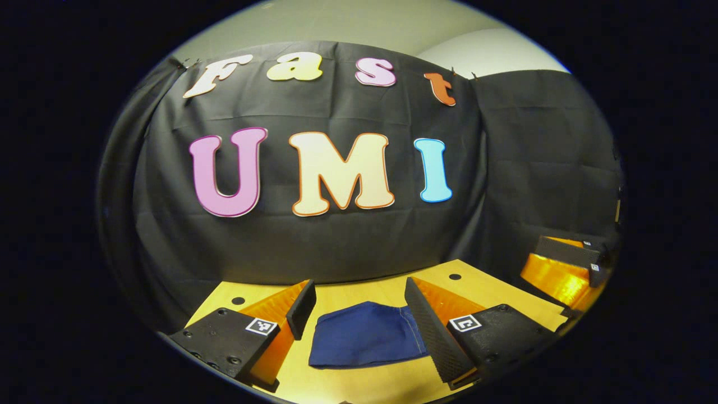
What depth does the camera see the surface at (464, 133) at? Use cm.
69.9 centimeters.
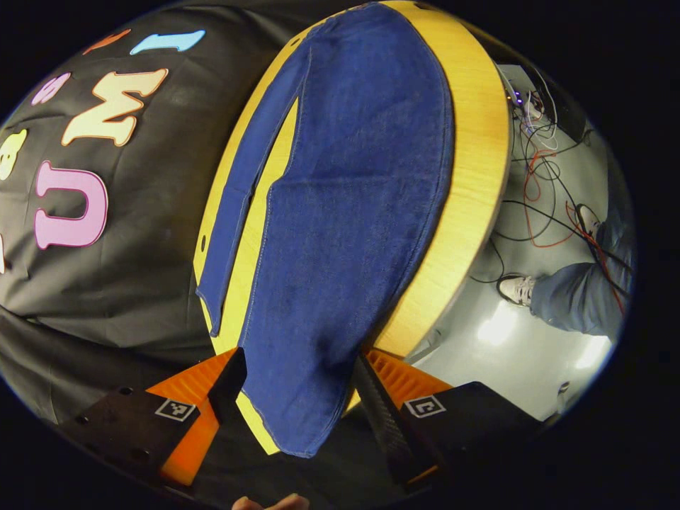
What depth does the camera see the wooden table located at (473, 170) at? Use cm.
10.7 centimeters.
